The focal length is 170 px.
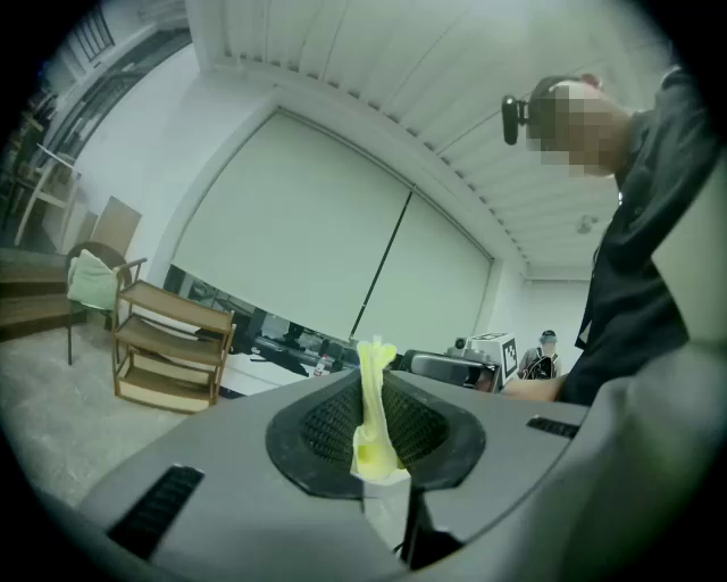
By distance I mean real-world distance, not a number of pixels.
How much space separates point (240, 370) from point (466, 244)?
2808 mm

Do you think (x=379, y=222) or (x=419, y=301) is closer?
(x=379, y=222)

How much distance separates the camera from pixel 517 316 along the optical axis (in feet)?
7.841

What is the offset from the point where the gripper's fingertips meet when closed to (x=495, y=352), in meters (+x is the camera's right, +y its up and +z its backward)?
(0.166, -0.033, -0.080)

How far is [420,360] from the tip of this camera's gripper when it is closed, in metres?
0.106

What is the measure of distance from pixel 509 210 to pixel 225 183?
122.86 inches

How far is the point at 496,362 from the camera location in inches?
7.17

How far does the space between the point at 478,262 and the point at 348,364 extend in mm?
2206

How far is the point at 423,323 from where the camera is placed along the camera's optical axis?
5.953 ft

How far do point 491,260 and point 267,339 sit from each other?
10.160 feet

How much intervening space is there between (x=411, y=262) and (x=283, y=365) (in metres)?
1.552

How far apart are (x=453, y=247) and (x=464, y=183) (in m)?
0.788

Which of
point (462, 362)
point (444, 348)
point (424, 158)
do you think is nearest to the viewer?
point (462, 362)

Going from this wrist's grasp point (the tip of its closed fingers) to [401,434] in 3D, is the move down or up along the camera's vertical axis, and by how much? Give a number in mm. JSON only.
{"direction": "down", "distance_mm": 25}

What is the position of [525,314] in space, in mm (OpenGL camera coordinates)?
(2963, -479, -2489)

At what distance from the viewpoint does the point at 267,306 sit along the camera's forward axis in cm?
125.6

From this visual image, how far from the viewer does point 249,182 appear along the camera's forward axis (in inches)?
45.45

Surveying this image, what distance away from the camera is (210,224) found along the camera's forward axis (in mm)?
1059

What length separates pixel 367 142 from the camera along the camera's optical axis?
4.730 feet

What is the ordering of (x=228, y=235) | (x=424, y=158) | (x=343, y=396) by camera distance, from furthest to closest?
1. (x=424, y=158)
2. (x=228, y=235)
3. (x=343, y=396)

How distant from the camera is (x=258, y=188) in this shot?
1.188 metres

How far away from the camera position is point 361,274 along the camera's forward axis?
154.5 centimetres

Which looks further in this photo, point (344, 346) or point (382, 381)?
point (344, 346)

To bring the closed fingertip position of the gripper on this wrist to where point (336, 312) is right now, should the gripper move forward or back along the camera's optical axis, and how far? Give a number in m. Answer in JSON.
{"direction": "forward", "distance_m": 1.359}

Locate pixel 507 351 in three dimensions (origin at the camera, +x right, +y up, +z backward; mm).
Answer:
(194, -87, -189)

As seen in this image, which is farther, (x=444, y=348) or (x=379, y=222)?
(x=444, y=348)

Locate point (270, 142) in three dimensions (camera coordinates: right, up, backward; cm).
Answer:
(-88.0, 136.0, -118.9)
